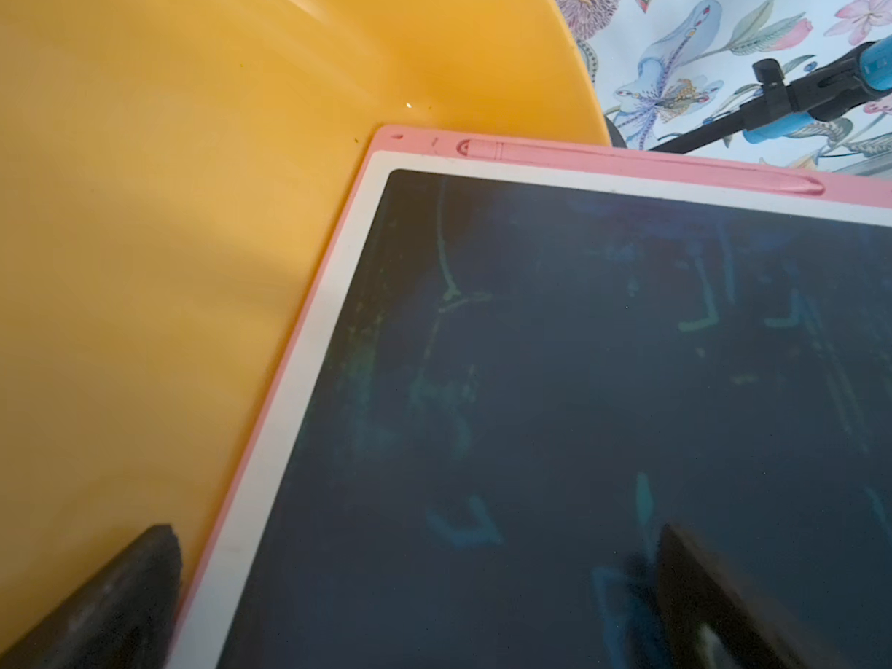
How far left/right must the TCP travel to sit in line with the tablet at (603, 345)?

45 millimeters to the right

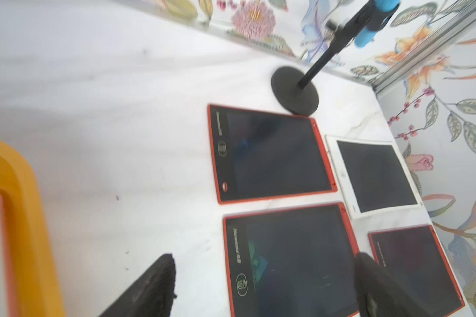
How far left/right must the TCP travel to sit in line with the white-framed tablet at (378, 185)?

231 millimeters to the right

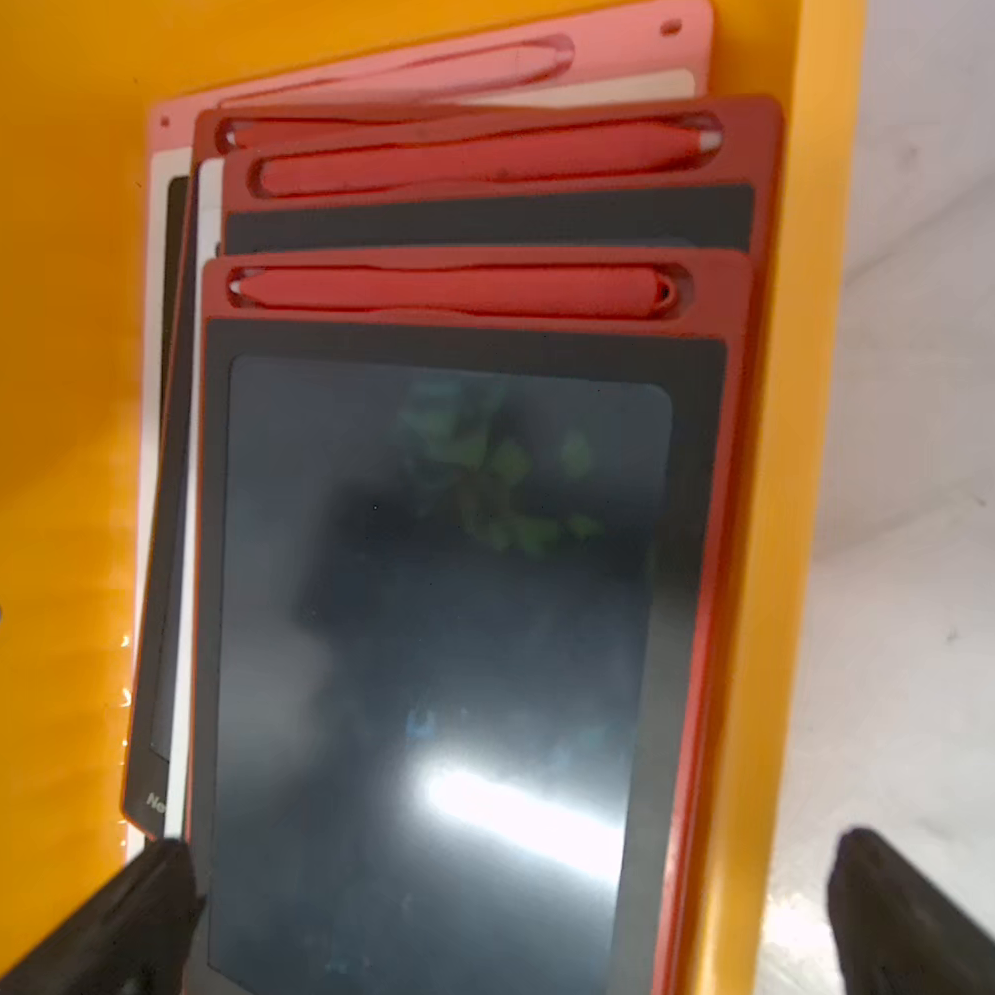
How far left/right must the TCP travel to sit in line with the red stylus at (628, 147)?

23 millimeters to the right

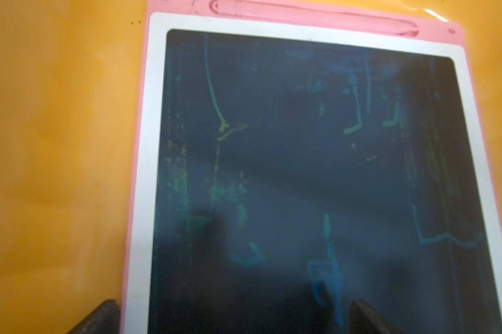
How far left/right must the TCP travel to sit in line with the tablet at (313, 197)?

37 millimeters to the right

